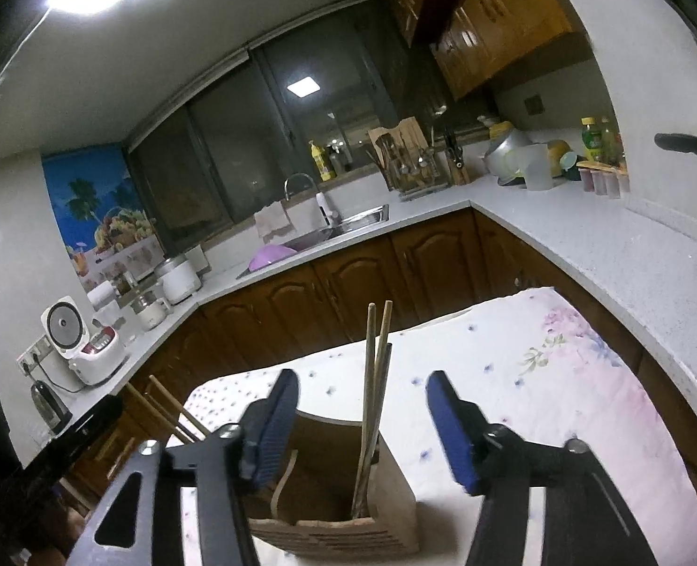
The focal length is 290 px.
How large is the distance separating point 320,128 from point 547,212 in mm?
1492

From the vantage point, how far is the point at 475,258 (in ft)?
3.727

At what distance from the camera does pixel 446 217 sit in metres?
1.092

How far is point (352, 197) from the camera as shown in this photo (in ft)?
5.352

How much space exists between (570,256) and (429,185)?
1102 millimetres

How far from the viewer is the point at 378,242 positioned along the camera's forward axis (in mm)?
1175

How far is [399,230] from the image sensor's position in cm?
114.4

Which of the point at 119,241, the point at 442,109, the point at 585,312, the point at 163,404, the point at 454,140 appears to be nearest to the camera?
the point at 585,312

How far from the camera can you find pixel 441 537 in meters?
0.180

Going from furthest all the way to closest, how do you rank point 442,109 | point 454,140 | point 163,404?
point 442,109, point 454,140, point 163,404

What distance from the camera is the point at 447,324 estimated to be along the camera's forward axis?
0.463 metres

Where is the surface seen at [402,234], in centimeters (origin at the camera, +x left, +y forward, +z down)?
(-21.6, 114.8, -19.8)

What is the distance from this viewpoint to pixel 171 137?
1.765 m

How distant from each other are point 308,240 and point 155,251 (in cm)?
138.6

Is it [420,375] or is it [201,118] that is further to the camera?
[201,118]

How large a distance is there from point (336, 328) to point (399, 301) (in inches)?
13.04

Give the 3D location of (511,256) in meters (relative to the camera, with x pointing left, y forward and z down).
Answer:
(-0.486, 0.766, -0.087)

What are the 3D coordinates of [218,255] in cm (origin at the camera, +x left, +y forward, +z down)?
(92.4, 191.3, -20.4)

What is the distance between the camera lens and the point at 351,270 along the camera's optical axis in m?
1.240

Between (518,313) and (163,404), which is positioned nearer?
(518,313)

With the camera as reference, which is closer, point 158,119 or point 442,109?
point 442,109

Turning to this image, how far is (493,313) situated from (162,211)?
8.064ft

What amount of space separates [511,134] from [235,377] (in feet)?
4.177
